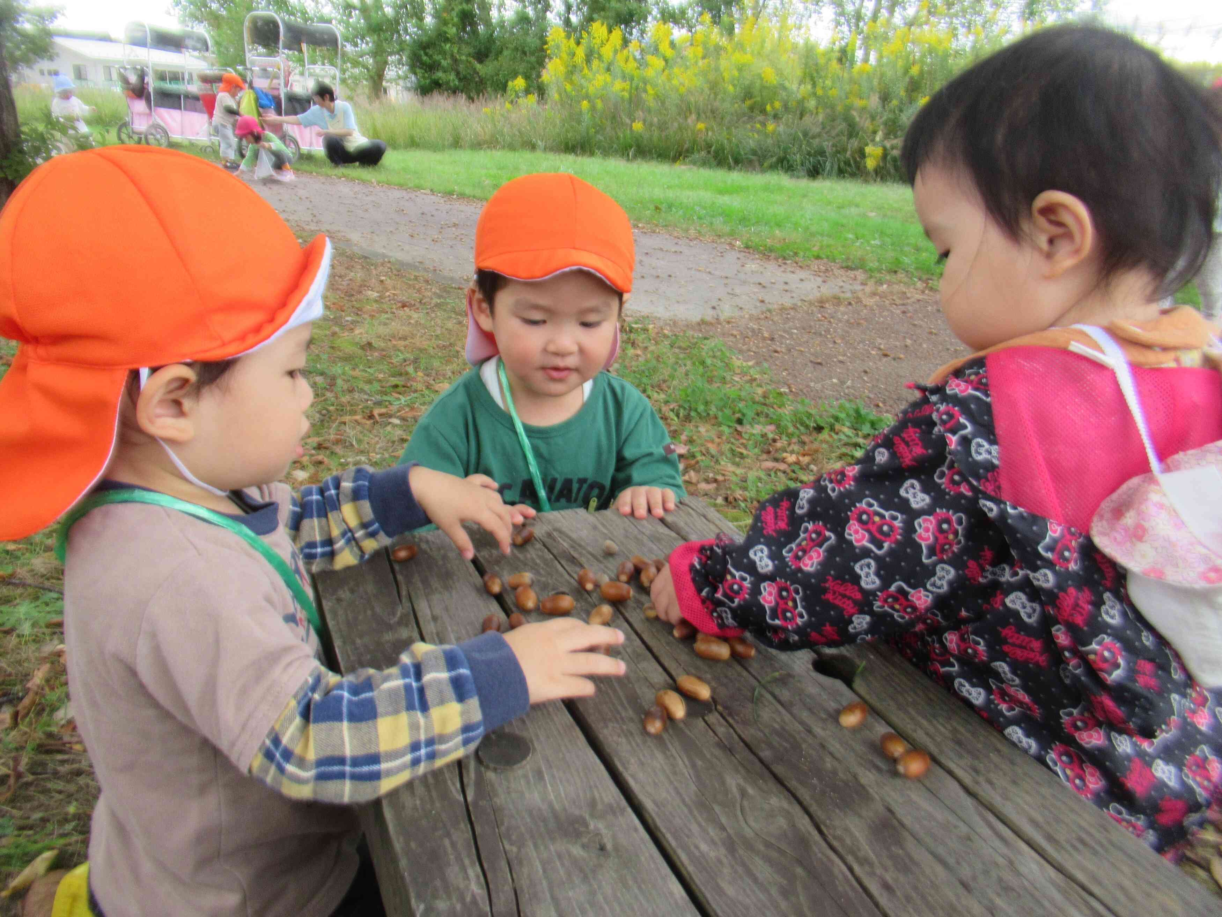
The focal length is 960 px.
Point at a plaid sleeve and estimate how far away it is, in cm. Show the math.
Location: (372, 729)
Opposite edges: (252, 775), (474, 687)
Size in the image = sqrt((474 - 252)^2 + (775 - 687)^2) = 239 px
True size ≈ 13.4 cm
Depth = focal length * true size / size in the image = 960 * 13.4 / 239 = 53.8 cm
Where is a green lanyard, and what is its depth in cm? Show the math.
Location: (204, 516)
Opposite edges: (82, 501), (317, 609)
Size in the image = sqrt((317 - 82)^2 + (609 - 501)^2) = 259 px
True size ≈ 15.8 cm
Depth = focal length * true size / size in the image = 960 * 15.8 / 259 = 58.6 cm
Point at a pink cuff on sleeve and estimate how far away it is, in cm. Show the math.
Location: (689, 591)
Opposite edges: (676, 548), (715, 636)
Size in the image = sqrt((715 - 676)^2 + (636 - 548)^2) = 96 px
True size ≈ 6.7 cm
Depth = focal length * true size / size in the image = 960 * 6.7 / 96 = 67.0 cm
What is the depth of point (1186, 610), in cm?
51.8
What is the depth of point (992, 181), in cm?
58.2
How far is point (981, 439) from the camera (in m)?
0.559
